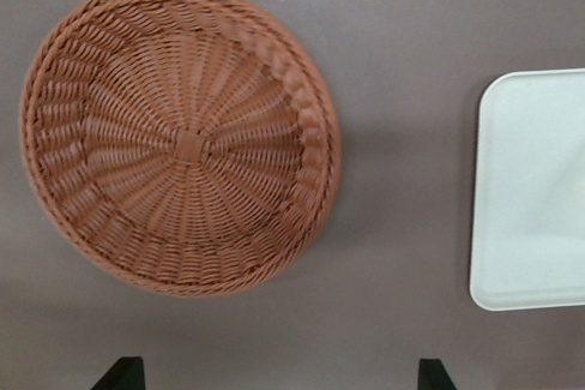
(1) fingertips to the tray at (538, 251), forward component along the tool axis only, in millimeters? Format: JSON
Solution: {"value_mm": 356}
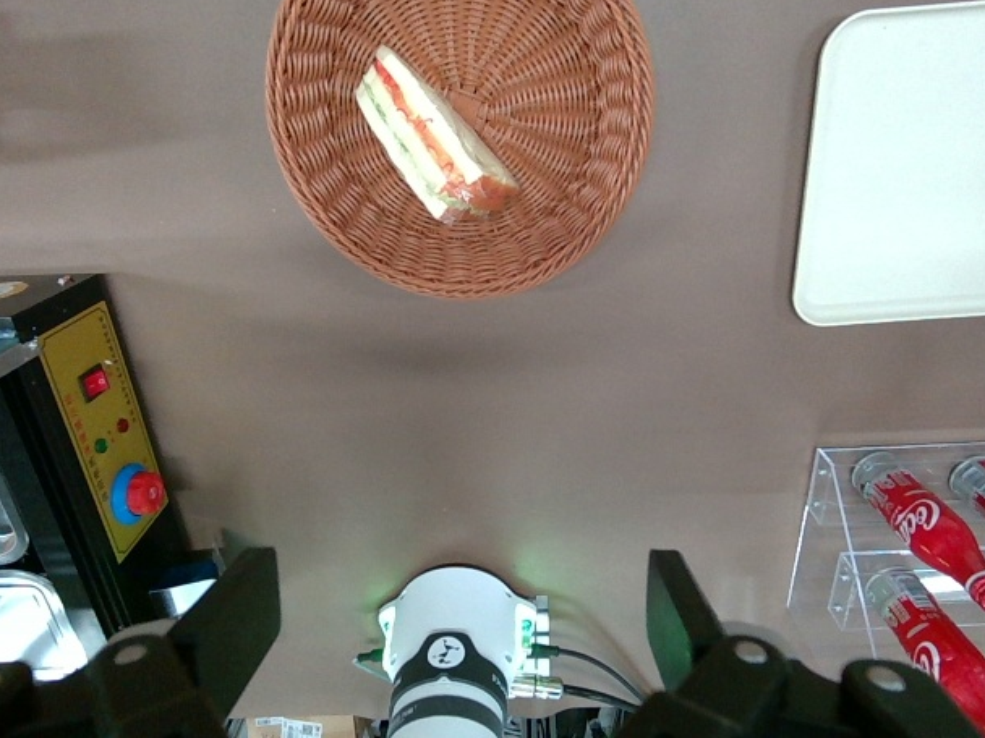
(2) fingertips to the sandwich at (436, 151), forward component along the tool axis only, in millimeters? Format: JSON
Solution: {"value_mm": 302}
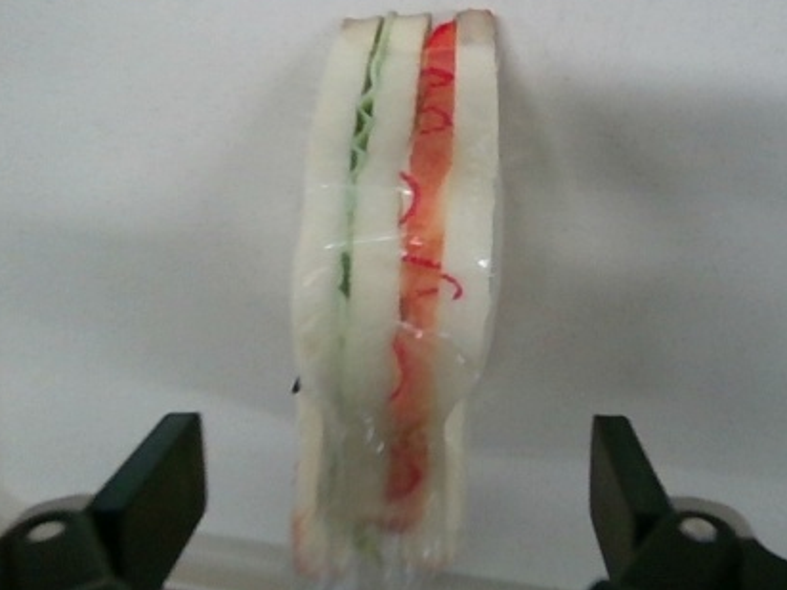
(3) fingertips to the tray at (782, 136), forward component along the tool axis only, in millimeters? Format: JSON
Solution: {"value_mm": 71}
